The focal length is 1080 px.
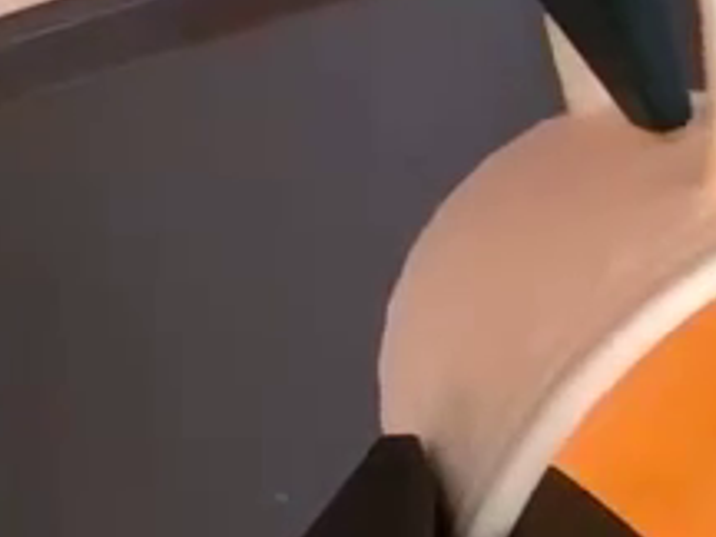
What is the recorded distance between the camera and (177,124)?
0.345 metres

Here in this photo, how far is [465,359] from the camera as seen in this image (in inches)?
3.90

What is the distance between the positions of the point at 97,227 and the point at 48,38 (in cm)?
6.5

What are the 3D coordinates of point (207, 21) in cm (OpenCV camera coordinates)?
(-4.8, -7.9, 34.4)

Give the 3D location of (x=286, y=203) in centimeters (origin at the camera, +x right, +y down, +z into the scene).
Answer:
(-2.2, -2.0, 33.4)

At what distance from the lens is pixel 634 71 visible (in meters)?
0.102

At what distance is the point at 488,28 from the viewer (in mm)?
318

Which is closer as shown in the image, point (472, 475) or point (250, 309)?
point (472, 475)

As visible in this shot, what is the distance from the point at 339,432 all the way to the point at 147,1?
5.92 inches

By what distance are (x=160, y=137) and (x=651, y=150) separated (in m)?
0.262

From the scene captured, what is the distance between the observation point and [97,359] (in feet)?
1.149

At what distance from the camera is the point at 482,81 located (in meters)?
0.318

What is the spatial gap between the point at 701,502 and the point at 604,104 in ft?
0.179

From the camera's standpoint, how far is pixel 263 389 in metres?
0.334

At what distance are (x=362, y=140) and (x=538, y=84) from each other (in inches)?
2.16

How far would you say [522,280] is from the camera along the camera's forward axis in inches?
3.89

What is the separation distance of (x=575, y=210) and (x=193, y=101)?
0.257 m

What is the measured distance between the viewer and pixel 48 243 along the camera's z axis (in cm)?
35.7

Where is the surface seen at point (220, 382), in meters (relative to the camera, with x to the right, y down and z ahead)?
(-0.044, 0.036, 0.338)
